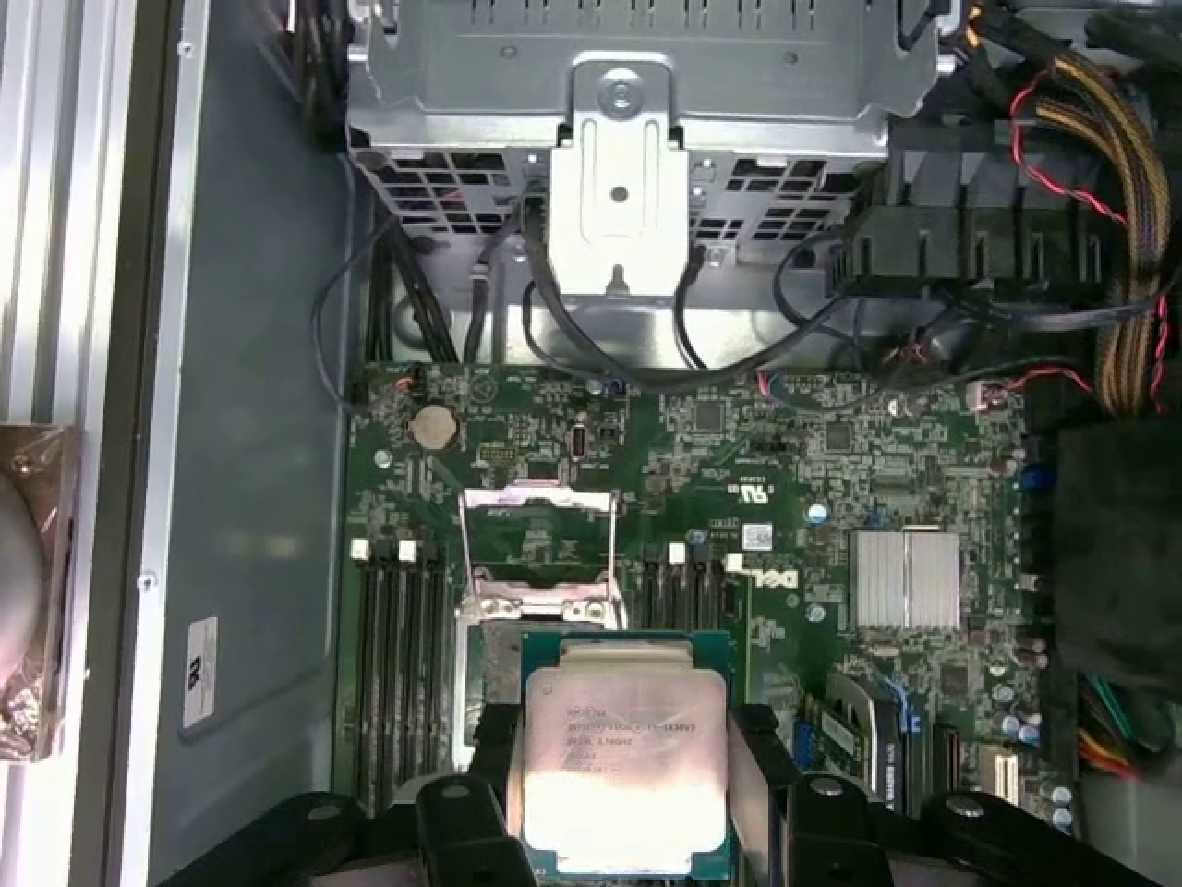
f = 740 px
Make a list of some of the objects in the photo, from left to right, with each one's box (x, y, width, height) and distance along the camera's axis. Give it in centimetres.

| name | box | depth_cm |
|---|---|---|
| green motherboard | [334, 366, 735, 453] | 31.5 |
| black memory slot | [355, 564, 25, 238] | 32.0 |
| black memory slot | [366, 562, 27, 251] | 32.0 |
| black cable | [390, 218, 68, 144] | 34.6 |
| black memory slot | [395, 564, 26, 220] | 32.1 |
| black memory slot | [423, 556, 24, 215] | 32.3 |
| black cable | [462, 209, 59, 155] | 34.8 |
| black memory slot | [641, 558, 20, 72] | 31.9 |
| black memory slot | [661, 564, 26, 66] | 31.9 |
| black cable | [672, 246, 35, 124] | 33.6 |
| black cable | [768, 357, 314, 61] | 32.5 |
| black cable | [935, 290, 221, 44] | 24.4 |
| yellow black cable bundle | [970, 4, 201, 414] | 24.9 |

